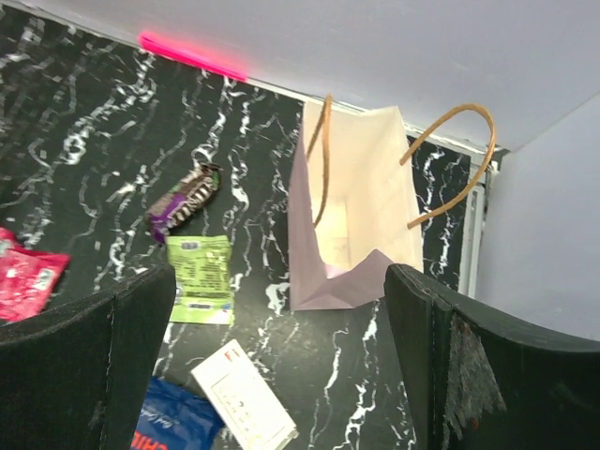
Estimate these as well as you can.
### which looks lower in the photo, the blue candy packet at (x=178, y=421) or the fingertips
The blue candy packet at (x=178, y=421) is lower in the photo.

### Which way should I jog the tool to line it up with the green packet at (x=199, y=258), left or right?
The green packet at (x=199, y=258)? left.

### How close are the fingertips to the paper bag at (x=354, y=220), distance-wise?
Around 0.312 m, I'd say.

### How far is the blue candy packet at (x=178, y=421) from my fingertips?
Roughly 0.317 m.

